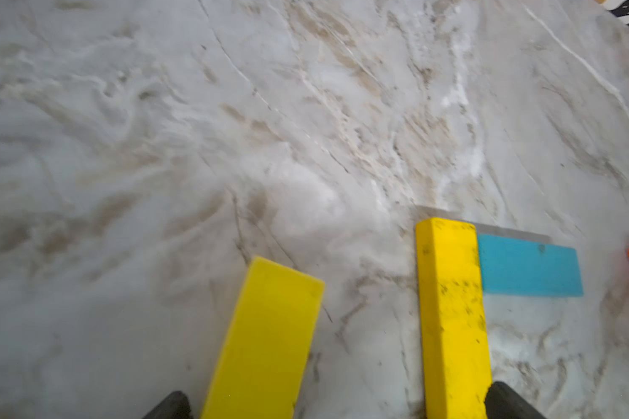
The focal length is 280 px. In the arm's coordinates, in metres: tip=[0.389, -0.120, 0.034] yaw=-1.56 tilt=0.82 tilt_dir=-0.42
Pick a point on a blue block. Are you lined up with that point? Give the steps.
Blue block: pixel (528, 266)
Spot straight below the gripper: (304, 389)
Error right in the image ≈ 0.129 m
Error up in the image ≈ 0.054 m
Image right, in the arm's axes = (cos(yaw), sin(yaw)) = (cos(-1.56), sin(-1.56)) = (0.011, -1.000)
Image up, in the arm's axes = (-sin(yaw), cos(yaw)) = (1.000, 0.011)
Move = error right × image right + error up × image up = 0.129 × (0.011, -1.000) + 0.054 × (1.000, 0.011) = (0.055, -0.128) m
Goal = tip + move = (0.389, -0.120) + (0.055, -0.128) = (0.444, -0.248) m
Length of the move = √(0.055² + (-0.128)²) = 0.139 m
Lined up (within 0.02 m)? 0.139 ≥ 0.02, so no
